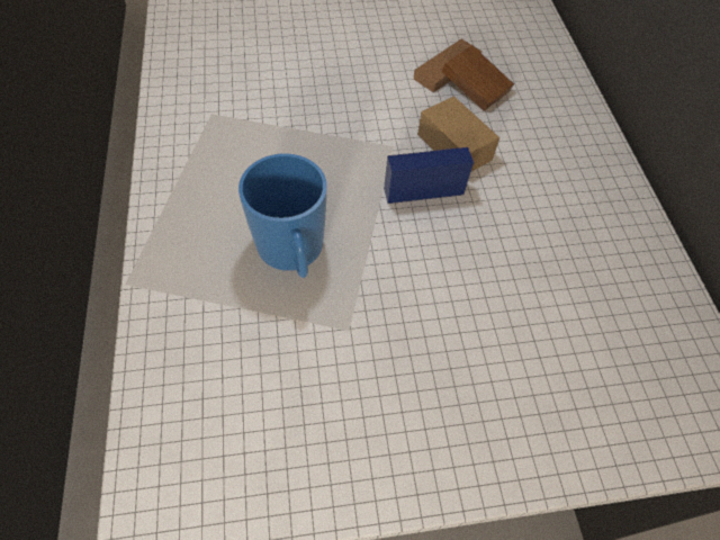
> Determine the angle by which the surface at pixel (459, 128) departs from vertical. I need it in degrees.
90°
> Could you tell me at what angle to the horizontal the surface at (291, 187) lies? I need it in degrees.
87°
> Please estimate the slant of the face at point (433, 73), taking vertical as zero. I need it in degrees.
89°
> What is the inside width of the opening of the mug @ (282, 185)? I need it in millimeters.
85 millimetres
